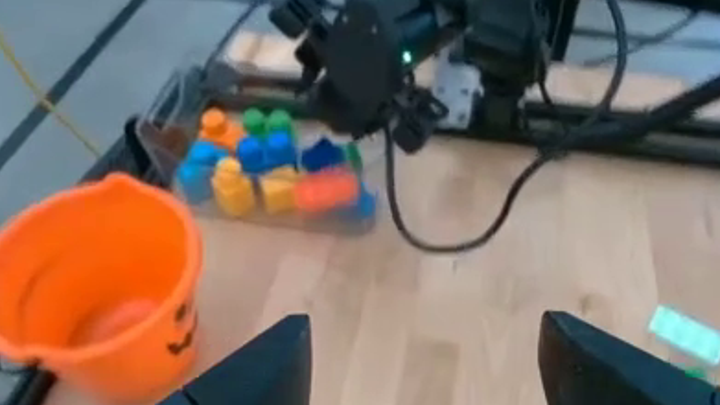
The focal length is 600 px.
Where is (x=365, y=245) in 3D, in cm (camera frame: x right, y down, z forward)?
(0.6, 4.5, 61.8)

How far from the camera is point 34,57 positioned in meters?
2.305

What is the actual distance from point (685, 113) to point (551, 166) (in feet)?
0.496

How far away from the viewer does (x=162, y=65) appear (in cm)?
226.2

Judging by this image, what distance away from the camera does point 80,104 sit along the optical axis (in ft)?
6.907

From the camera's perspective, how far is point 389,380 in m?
0.516

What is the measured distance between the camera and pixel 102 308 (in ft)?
1.784

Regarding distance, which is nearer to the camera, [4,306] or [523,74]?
[4,306]

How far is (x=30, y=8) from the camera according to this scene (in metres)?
2.550

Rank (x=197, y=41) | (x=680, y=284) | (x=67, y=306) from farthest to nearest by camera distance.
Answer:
(x=197, y=41) > (x=680, y=284) > (x=67, y=306)

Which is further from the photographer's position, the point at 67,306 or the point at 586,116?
the point at 586,116

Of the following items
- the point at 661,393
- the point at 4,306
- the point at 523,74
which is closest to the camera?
the point at 661,393

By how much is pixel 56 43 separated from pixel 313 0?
2.246 meters

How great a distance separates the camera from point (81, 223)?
1.637 feet

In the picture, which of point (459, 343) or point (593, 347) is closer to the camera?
point (593, 347)

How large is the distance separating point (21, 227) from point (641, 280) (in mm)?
560

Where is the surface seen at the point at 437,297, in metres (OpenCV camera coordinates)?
(0.075, 0.092, 0.573)

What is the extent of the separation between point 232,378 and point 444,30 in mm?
390

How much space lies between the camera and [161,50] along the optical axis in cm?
232.9

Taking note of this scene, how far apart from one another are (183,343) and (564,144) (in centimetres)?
47.9

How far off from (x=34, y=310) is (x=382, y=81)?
1.101ft

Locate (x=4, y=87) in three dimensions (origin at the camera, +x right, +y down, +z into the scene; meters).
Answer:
(-1.288, -0.416, 2.178)

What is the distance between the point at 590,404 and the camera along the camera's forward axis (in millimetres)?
83
